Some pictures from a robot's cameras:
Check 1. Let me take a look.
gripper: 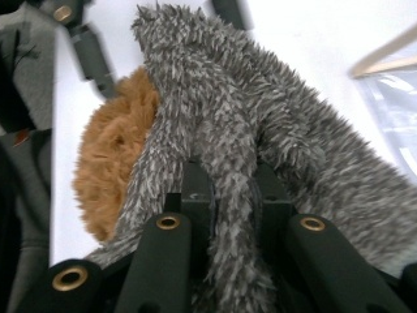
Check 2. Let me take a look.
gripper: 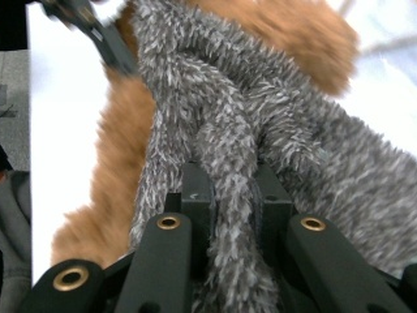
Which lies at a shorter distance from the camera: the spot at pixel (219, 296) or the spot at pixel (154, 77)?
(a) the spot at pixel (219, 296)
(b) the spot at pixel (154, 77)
(a) the spot at pixel (219, 296)
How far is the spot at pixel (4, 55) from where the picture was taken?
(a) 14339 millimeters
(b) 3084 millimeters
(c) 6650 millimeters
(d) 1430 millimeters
(d) 1430 millimeters
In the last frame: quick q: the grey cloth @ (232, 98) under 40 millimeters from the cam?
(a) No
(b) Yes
(a) No
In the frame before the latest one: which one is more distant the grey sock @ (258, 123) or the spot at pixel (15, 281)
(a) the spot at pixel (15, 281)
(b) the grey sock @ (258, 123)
(a) the spot at pixel (15, 281)
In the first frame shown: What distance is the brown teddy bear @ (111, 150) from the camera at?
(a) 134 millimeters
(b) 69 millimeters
(a) 134 millimeters
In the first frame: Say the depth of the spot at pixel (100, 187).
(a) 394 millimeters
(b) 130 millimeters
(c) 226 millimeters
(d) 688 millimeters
(b) 130 millimeters
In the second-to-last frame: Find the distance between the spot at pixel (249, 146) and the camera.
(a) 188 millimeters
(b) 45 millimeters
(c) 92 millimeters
(c) 92 millimeters
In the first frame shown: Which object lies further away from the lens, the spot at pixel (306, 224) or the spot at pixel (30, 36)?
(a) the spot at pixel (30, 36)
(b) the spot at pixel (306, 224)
(a) the spot at pixel (30, 36)
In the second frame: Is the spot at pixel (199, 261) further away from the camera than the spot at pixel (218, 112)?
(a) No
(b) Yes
(a) No
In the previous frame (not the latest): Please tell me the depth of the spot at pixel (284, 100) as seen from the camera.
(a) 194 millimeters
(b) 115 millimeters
(b) 115 millimeters
